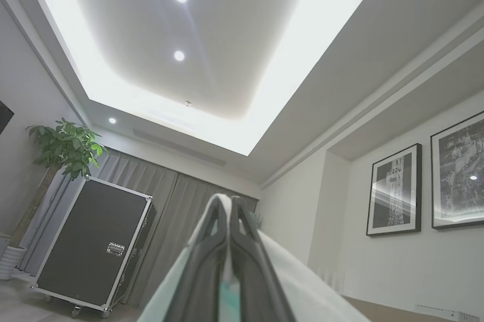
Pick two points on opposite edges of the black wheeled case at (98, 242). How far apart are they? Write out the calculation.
Physical size: about 118.3 cm
Edge pixels: (71, 303), (124, 187)
Size in the image = sqrt((124 - 71)^2 + (303 - 187)^2) = 128 px
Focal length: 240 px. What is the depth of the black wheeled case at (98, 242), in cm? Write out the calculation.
Depth = focal length * physical size / size in the image = 240 * 118.3 / 128 = 221.8 cm
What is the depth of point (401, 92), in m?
1.600
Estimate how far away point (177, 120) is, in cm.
321.7
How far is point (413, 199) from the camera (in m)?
1.487
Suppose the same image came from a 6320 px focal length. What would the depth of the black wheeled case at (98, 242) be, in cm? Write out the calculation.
Depth = focal length * physical size / size in the image = 6320 * 118.3 / 128 = 5841.1 cm
